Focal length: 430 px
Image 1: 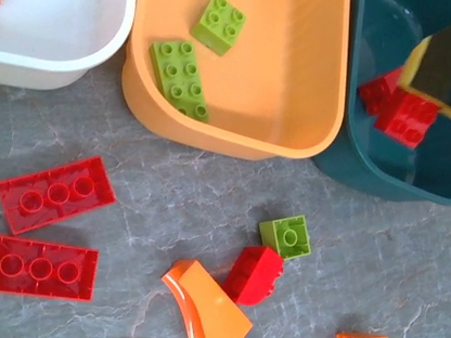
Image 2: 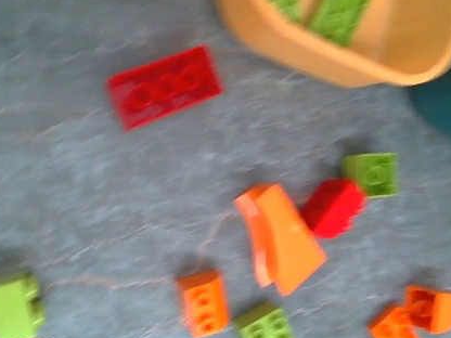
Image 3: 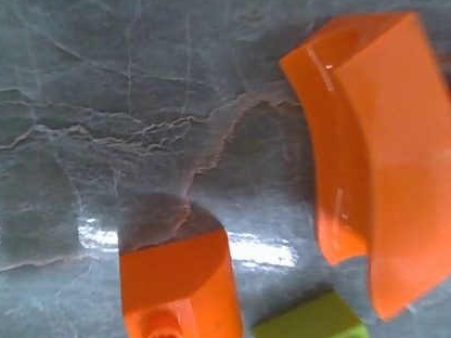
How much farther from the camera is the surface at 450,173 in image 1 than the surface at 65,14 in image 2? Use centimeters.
15.6cm

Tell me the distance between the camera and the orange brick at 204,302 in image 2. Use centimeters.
25.2cm

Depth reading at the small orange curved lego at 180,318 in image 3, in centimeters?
9.6cm

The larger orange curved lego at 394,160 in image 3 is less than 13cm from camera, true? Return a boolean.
true

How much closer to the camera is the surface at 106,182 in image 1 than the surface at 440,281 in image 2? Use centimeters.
9.9cm

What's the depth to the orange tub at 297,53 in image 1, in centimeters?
38.0cm

